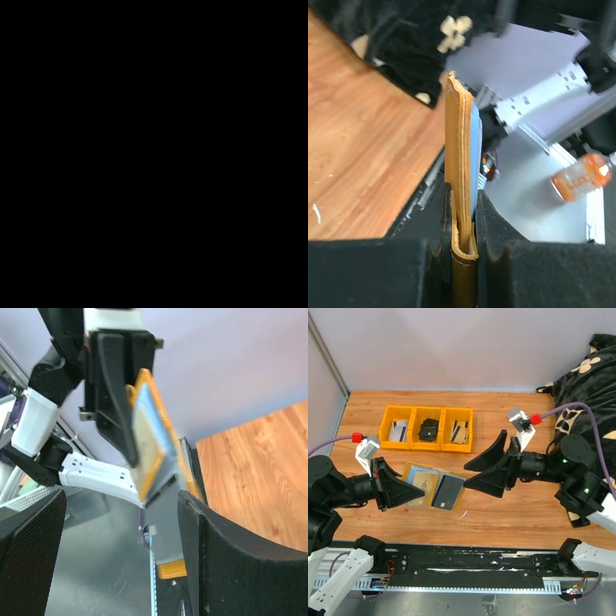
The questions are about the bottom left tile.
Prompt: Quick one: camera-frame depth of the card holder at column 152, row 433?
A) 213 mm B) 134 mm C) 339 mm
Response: A)

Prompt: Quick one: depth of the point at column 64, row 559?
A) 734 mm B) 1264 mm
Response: A)

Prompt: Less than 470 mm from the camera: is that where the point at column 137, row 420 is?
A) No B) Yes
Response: B)

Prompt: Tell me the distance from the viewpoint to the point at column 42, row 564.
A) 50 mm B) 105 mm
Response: B)

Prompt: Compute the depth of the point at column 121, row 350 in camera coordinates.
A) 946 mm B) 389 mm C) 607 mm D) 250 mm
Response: D)

